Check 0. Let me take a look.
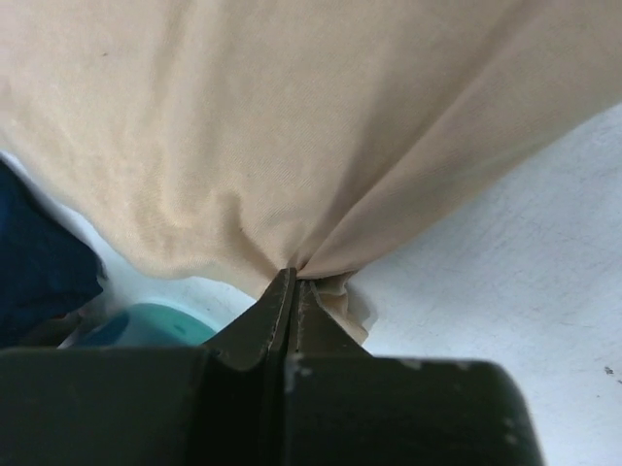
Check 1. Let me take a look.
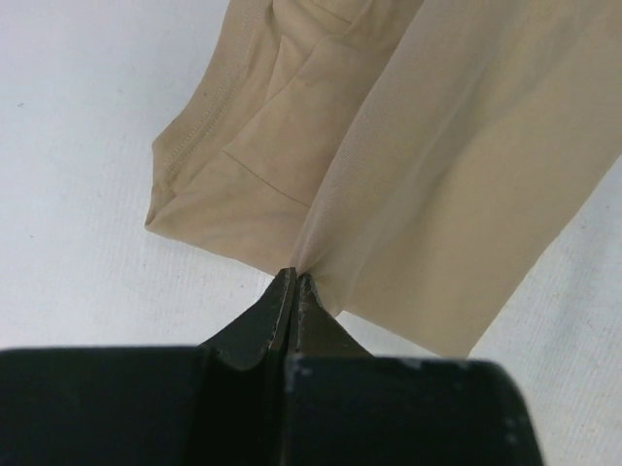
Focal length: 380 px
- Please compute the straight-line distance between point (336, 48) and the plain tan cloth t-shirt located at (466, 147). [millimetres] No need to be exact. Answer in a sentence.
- The direct distance between point (336, 48) and the plain tan cloth t-shirt located at (466, 147) works out to 105 mm.
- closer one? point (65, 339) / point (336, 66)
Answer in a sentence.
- Of point (65, 339) and point (336, 66), nearest the camera position is point (336, 66).
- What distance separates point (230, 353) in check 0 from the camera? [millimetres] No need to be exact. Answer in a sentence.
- Seen from the camera, point (230, 353) in check 0 lies at a depth of 72 mm.
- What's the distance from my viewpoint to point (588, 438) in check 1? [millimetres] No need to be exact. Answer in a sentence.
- The camera sees point (588, 438) in check 1 at a depth of 282 mm.
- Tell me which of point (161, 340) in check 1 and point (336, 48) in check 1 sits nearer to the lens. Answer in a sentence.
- The nearer to the camera, of point (161, 340) in check 1 and point (336, 48) in check 1, is point (336, 48) in check 1.
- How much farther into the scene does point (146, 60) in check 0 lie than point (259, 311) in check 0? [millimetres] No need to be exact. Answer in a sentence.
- The offset in depth of point (146, 60) in check 0 relative to point (259, 311) in check 0 is 26 mm.
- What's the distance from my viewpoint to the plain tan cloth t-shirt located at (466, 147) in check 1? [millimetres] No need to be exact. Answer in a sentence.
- The camera is separated from the plain tan cloth t-shirt located at (466, 147) in check 1 by 239 mm.
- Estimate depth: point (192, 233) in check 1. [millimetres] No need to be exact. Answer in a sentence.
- Point (192, 233) in check 1 has a depth from the camera of 268 mm.
